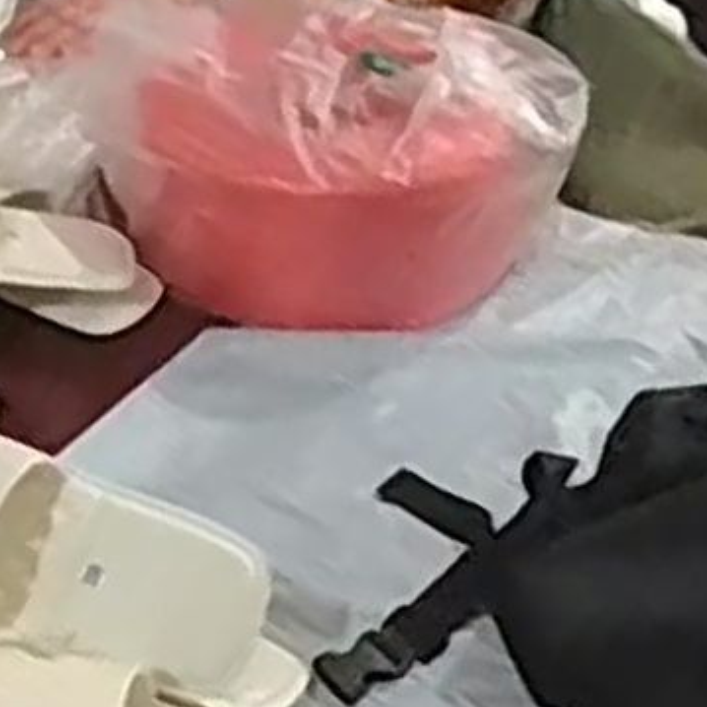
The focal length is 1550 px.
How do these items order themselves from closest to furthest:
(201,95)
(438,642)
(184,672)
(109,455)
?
1. (184,672)
2. (438,642)
3. (109,455)
4. (201,95)

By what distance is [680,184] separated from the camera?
1522mm

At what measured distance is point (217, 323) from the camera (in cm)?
102.3

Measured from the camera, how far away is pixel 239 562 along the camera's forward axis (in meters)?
0.718

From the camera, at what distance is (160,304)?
1.032 meters

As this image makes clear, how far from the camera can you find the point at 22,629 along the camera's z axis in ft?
2.321

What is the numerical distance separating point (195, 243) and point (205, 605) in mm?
360

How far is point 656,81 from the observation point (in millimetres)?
1542

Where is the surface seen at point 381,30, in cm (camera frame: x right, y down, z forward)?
(1.9, -23.3, 112.4)

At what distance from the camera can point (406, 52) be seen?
109.1cm

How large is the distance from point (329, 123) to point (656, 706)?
0.428 meters

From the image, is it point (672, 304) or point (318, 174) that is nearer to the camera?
point (318, 174)

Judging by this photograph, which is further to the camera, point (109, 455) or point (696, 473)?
point (109, 455)

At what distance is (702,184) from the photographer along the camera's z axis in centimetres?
150.3

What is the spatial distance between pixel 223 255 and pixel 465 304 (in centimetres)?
16.8

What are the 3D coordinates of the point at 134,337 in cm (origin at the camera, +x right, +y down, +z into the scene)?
(-14.4, -1.0, 101.7)

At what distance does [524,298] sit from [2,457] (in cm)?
48.0

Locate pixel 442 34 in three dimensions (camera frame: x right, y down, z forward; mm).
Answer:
(60, -219, 1073)

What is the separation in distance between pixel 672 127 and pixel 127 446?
2.634ft

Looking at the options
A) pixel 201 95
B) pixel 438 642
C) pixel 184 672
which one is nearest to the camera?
pixel 184 672

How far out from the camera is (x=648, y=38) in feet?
5.090

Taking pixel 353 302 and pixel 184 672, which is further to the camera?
pixel 353 302

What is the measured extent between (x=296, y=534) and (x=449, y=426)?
5.07 inches
